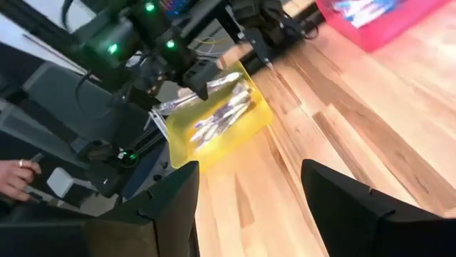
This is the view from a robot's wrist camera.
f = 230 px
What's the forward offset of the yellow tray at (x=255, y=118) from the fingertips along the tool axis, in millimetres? 372 mm
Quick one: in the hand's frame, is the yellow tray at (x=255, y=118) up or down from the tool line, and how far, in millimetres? down: 96 mm
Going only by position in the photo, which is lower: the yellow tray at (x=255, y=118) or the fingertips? the fingertips
